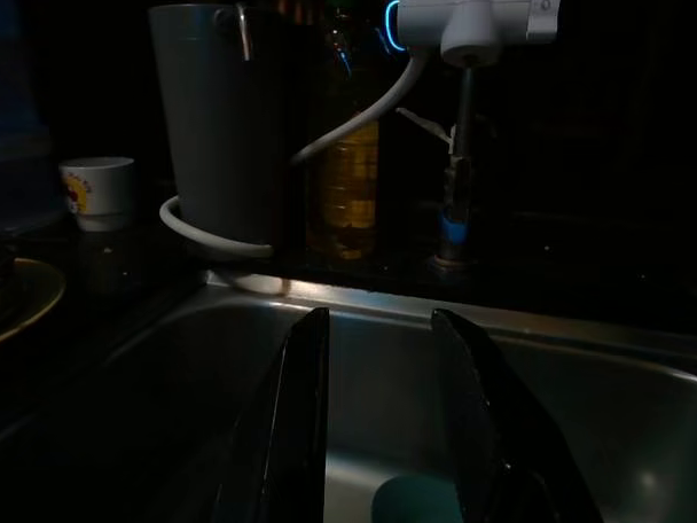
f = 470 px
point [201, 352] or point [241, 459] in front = Point [241, 459].
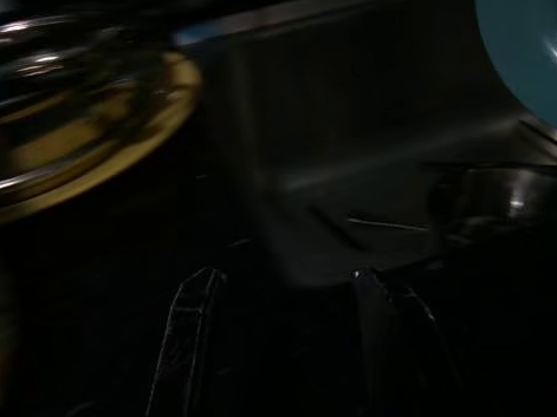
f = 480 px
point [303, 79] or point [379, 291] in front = Point [379, 291].
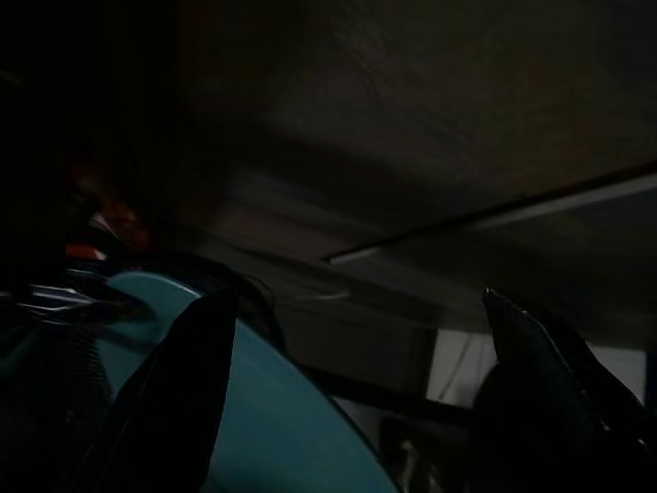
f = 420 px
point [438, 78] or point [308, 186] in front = Point [438, 78].
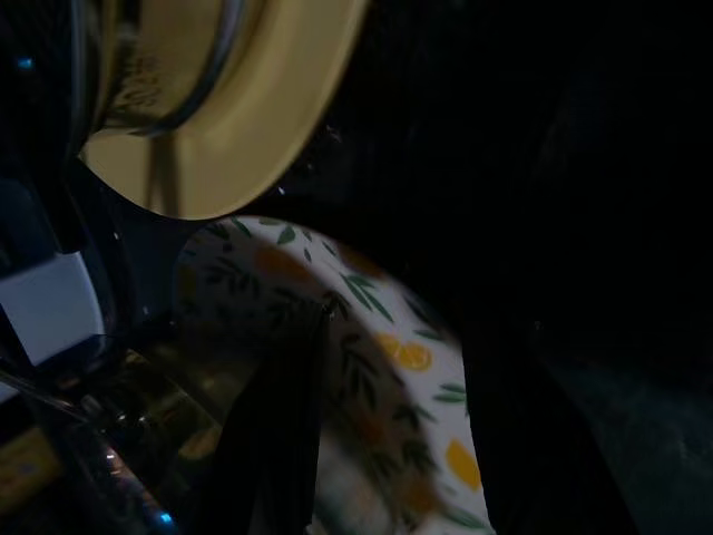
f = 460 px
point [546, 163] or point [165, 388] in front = Point [546, 163].
